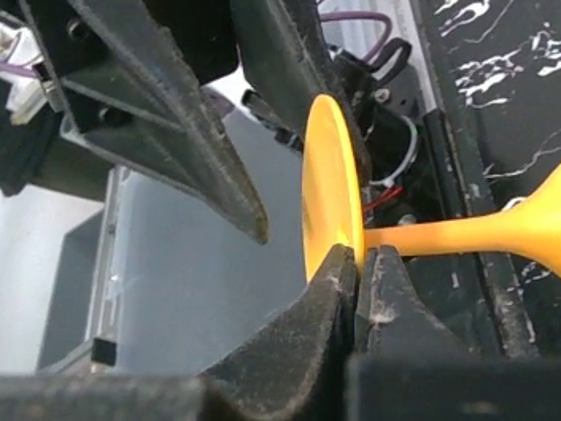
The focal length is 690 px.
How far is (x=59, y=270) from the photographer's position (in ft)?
8.680

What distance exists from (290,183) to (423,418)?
2.223ft

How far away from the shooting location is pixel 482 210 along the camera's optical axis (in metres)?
0.498

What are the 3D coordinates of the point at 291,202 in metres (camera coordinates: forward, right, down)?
(0.695, 0.014, -0.008)

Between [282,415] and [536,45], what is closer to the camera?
[282,415]

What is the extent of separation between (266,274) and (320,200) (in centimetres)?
51.1

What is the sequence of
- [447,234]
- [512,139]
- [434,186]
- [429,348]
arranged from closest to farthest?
[429,348], [447,234], [512,139], [434,186]

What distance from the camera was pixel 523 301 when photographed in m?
0.439

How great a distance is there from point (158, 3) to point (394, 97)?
440 millimetres

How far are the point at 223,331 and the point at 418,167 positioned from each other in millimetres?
271

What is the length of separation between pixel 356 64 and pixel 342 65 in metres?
0.011

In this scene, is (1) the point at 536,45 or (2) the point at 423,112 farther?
(2) the point at 423,112

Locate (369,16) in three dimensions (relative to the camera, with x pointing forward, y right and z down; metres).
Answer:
(0.685, 0.091, -0.196)

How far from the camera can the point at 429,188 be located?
0.546 metres

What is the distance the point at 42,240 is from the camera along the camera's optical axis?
2.702m

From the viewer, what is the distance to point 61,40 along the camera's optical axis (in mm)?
207

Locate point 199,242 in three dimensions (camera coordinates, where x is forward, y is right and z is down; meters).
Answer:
(0.816, -0.088, 0.035)

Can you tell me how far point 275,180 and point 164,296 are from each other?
0.208 meters

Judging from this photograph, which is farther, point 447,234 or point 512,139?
point 512,139

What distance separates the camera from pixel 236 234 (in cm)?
75.9

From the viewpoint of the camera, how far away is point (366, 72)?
1.631ft

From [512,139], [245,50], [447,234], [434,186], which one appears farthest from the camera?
[434,186]

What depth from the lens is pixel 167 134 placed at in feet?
0.689
